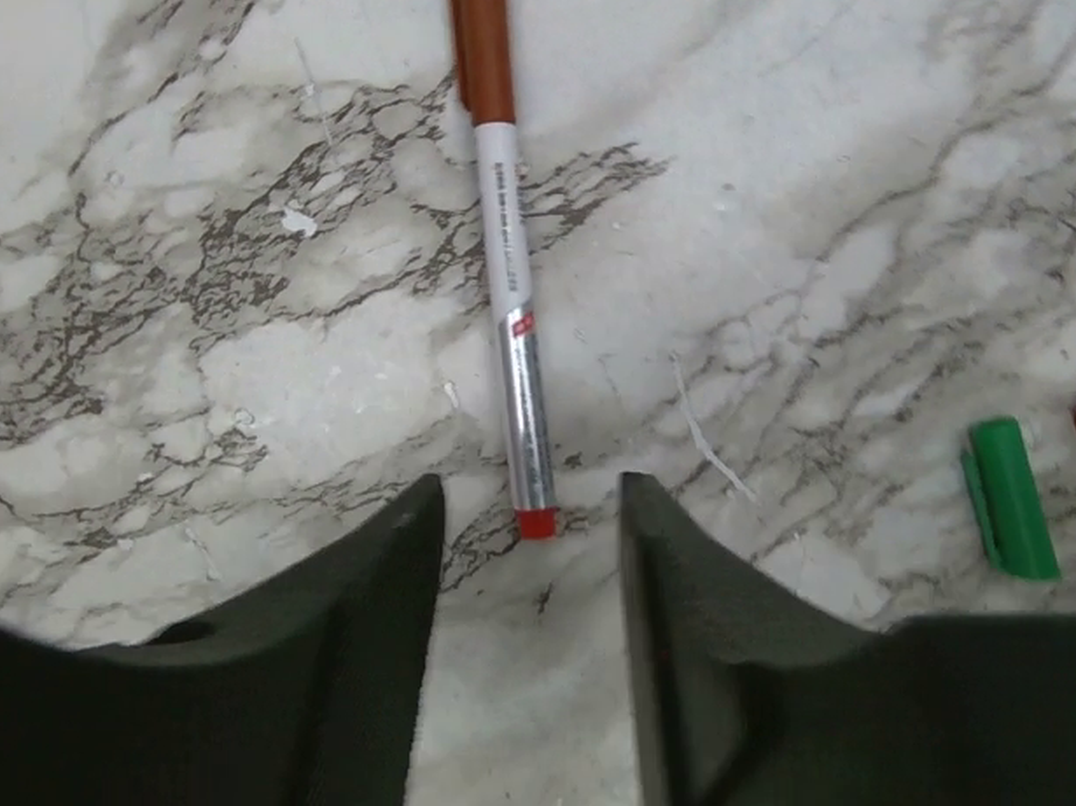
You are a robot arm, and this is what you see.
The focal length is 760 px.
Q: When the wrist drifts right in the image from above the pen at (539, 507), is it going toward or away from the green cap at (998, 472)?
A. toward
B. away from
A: A
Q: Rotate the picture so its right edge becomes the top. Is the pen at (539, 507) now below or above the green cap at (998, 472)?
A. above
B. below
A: B
